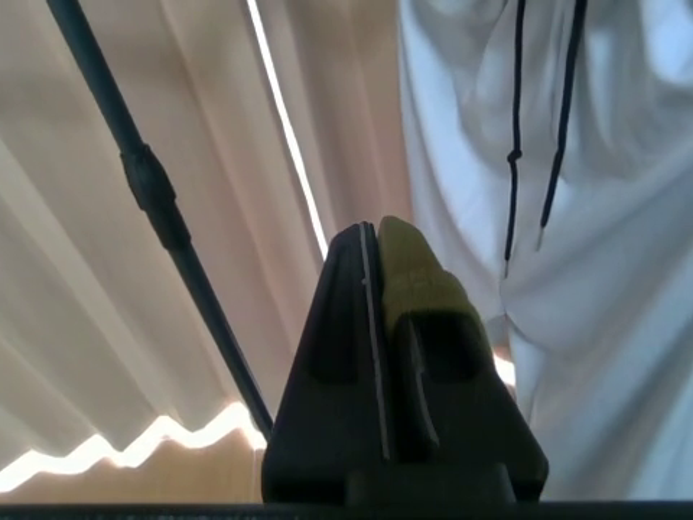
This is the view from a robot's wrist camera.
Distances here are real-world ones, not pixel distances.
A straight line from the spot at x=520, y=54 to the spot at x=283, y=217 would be 0.54 m long.
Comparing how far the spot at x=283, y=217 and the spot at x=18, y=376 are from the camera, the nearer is the spot at x=283, y=217.
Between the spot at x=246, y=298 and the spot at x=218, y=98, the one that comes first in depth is the spot at x=218, y=98.
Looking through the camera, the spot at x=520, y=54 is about 0.36 m away.
